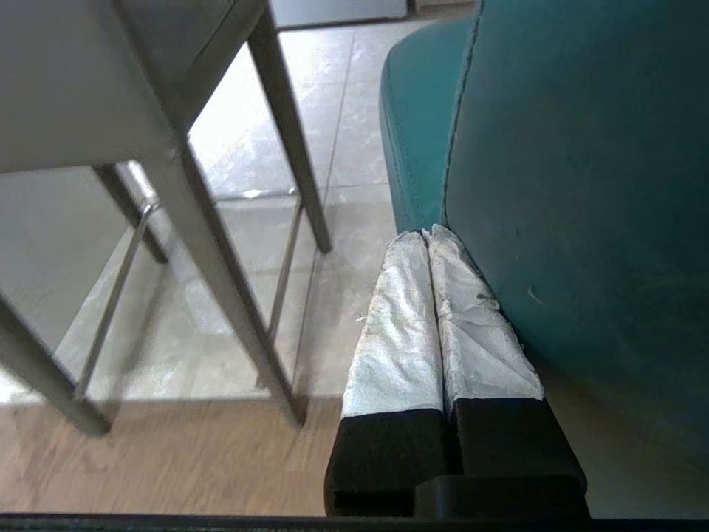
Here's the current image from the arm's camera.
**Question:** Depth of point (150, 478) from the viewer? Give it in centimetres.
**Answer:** Somewhere near 82 cm.

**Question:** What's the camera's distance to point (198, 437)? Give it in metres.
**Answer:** I'd estimate 0.86 m.

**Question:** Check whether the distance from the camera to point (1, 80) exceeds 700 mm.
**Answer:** No.

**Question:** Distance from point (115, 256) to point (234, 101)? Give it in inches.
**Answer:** Straight line: 31 in.

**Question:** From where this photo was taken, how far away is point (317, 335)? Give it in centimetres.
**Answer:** Close to 98 cm.

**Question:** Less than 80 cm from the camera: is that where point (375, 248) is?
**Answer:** No.

